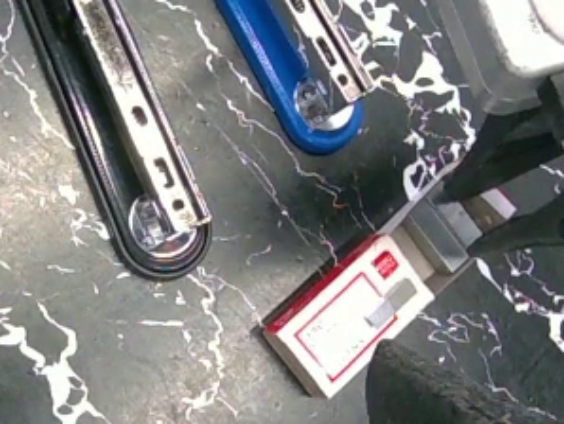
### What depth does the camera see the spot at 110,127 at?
11.8 in.

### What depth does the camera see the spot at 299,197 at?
13.3 in.

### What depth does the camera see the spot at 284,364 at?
12.7 in.

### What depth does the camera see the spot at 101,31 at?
11.2 in.

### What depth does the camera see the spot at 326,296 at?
12.5 in.

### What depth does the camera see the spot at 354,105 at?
13.5 in.

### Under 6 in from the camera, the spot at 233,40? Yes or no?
No.

